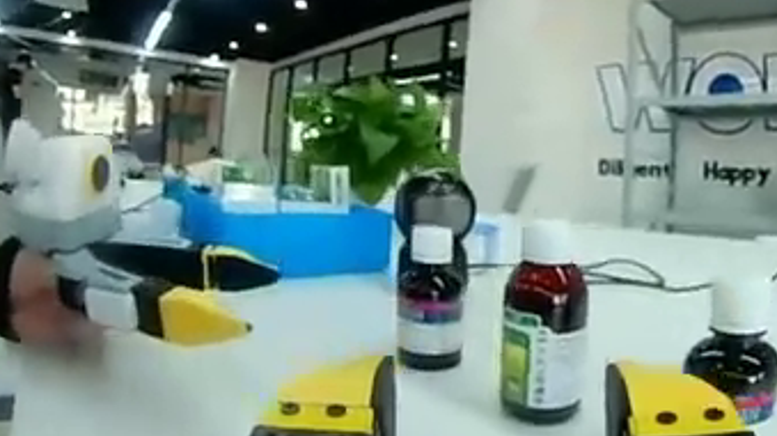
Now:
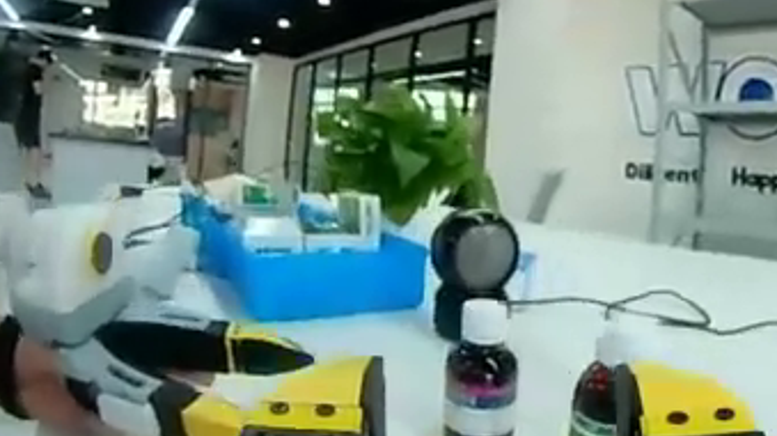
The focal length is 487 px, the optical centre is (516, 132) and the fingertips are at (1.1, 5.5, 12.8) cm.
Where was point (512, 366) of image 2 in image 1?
[458, 287]
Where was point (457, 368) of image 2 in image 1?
[406, 286]
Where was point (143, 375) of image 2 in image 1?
[127, 273]
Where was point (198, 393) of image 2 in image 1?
[174, 286]
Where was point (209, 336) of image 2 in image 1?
[188, 253]
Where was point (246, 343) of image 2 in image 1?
[221, 259]
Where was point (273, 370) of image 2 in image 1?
[244, 289]
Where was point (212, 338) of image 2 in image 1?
[190, 255]
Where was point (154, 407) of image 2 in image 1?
[135, 296]
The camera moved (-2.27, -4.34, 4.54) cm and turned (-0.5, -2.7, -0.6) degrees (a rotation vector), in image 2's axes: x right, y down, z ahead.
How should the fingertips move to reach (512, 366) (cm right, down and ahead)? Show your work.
Same point in image 1: (458, 287)
Lens distortion: too large to triangulate
Estimated depth: about 27.7 cm
Right of the camera: about -0.2 cm
Down from the camera: about 14.5 cm
Offset = (right, down, depth) - fingertips = (-0.2, 14.5, 27.7) - (1.1, 5.5, 12.8) = (-1.3, 9.0, 14.9) cm
Between the fingers? no
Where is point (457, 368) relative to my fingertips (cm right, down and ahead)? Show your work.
Same point in image 1: (406, 286)
Lens distortion: too large to triangulate
Estimated depth: about 27.3 cm
Right of the camera: about -3.7 cm
Down from the camera: about 14.5 cm
Offset = (right, down, depth) - fingertips = (-3.7, 14.5, 27.3) - (1.1, 5.5, 12.8) = (-4.8, 9.0, 14.5) cm
Between the fingers? no
